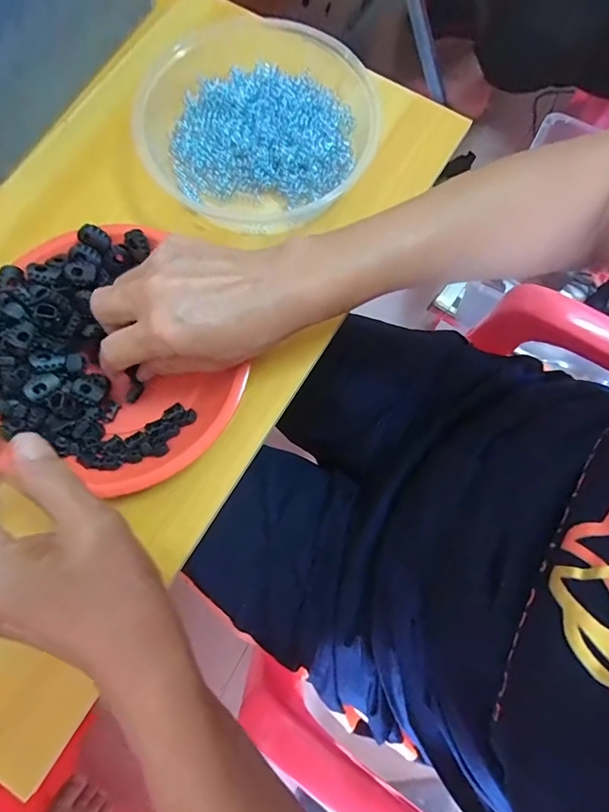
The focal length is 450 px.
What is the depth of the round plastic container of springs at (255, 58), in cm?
36.9
